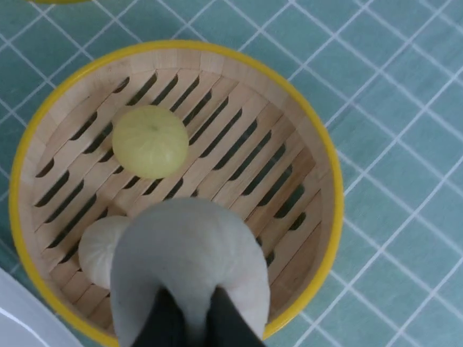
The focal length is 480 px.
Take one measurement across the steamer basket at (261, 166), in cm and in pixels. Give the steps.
True size ≈ 22.3 cm
Edges: (10, 205), (340, 179)
Apparent size = √((340 − 10)² + (205 − 179)²) = 331 px
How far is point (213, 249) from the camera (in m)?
0.113
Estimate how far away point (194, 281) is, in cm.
10.7
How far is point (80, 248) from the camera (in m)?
0.327
